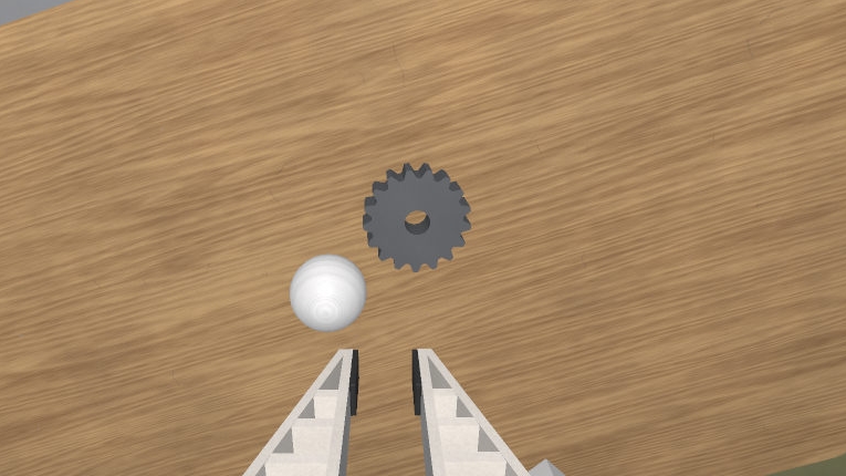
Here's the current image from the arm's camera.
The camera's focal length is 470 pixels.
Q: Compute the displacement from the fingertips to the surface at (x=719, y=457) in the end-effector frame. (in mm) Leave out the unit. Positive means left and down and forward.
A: [-236, 187, 137]
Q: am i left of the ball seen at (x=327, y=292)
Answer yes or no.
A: No
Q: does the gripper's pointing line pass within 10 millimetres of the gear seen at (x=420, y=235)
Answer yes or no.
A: No
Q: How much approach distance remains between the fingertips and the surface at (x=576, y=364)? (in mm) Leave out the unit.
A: 134
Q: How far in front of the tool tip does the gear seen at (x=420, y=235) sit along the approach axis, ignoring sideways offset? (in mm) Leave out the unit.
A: 115
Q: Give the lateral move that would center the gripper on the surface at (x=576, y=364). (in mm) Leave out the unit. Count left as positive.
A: -122
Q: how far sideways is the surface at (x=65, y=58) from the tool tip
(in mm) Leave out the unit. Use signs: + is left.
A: 154
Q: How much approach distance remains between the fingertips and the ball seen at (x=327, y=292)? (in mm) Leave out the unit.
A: 90
